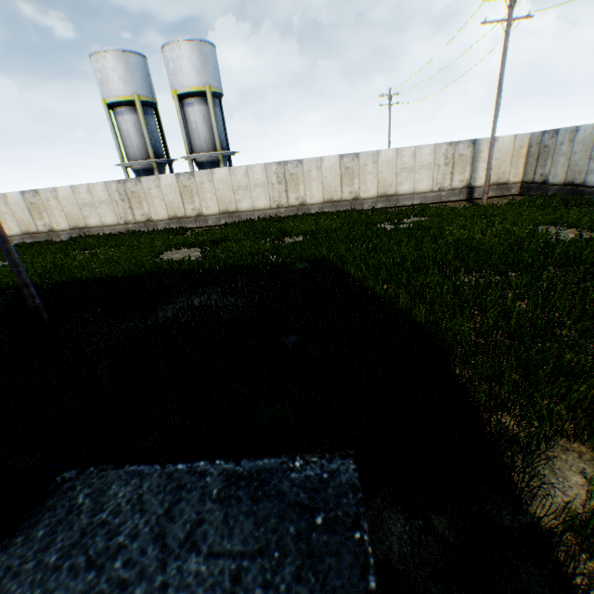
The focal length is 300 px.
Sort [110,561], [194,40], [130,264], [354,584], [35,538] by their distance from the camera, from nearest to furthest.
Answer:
[354,584] → [110,561] → [35,538] → [130,264] → [194,40]

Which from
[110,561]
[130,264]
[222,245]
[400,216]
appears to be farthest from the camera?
[400,216]

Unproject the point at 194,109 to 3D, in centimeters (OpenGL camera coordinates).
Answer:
(-821, 1496, -2377)

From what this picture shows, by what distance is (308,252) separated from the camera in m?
11.4

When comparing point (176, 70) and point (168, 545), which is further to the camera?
point (176, 70)

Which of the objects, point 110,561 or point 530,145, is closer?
point 110,561

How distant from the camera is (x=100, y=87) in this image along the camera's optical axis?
23.3 m

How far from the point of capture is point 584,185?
601 inches

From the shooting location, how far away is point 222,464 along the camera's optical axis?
9.73ft

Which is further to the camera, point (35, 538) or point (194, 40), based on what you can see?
point (194, 40)

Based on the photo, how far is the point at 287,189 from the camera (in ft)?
66.4

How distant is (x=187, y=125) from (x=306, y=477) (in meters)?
28.4

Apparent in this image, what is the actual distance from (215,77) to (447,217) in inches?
836

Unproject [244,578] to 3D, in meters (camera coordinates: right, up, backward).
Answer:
(-0.37, -2.00, -2.11)

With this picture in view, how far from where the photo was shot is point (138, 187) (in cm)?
2036

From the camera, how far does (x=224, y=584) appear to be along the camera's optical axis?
2.10m

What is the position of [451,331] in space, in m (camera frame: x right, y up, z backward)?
(2.72, -0.61, -5.23)

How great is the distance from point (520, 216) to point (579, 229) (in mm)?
2599

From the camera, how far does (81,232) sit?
71.0 feet

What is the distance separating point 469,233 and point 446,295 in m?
5.48

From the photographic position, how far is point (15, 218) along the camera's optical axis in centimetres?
2136

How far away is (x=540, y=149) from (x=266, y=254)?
18.3 meters

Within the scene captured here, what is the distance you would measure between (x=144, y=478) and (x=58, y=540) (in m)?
0.70
